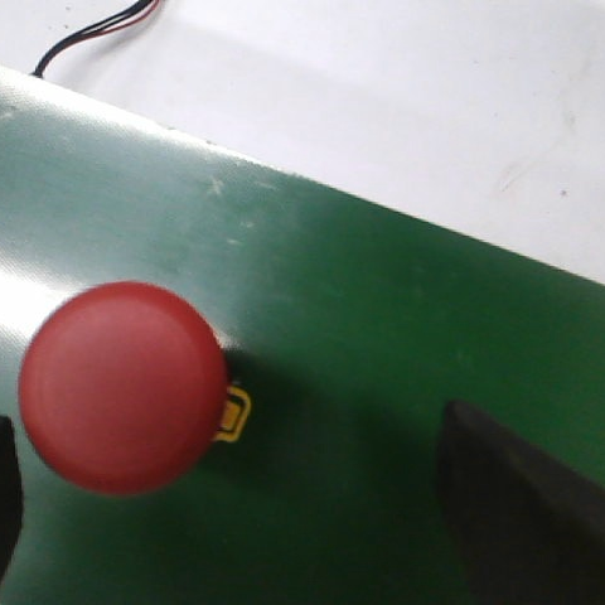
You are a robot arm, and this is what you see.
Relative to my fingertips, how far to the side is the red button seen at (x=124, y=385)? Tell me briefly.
From here, 1.9 centimetres left.
